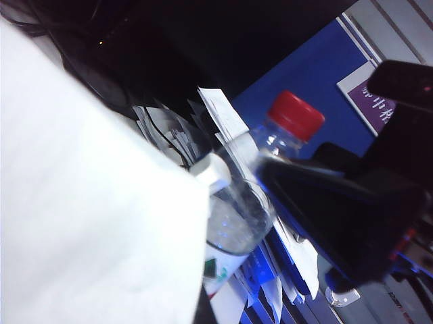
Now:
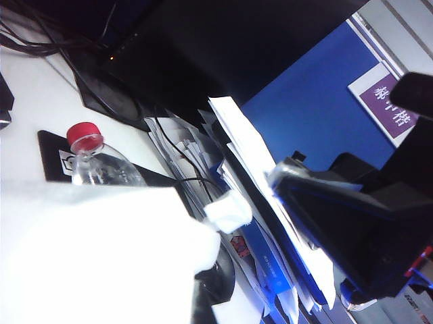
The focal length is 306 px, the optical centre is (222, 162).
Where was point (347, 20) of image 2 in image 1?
[337, 18]
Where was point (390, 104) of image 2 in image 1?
[377, 102]
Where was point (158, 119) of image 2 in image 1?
[147, 108]
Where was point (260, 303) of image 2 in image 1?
[244, 293]
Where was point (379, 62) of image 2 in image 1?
[367, 60]
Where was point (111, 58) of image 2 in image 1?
[101, 42]
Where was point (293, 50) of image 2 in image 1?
[283, 46]
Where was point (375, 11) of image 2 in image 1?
[364, 11]
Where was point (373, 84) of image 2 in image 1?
[361, 82]
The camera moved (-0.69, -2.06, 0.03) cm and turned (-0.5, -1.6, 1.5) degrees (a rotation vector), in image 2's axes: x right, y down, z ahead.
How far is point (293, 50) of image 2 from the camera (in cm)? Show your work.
In image 1: (283, 46)
Lens distortion: small
Without the rotation = (283, 46) rotated by (0.5, 1.6, -1.5) degrees = (289, 41)
Disparity in y = 41 - 50 = -9 px, too small to triangulate
Estimated depth ~ 61.9 cm
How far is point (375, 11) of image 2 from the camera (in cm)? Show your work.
In image 1: (364, 11)
Lens distortion: small
Without the rotation = (364, 11) rotated by (0.5, 1.6, -1.5) degrees = (371, 2)
Disparity in y = 2 - 11 = -9 px, too small to triangulate
Estimated depth ~ 70.1 cm
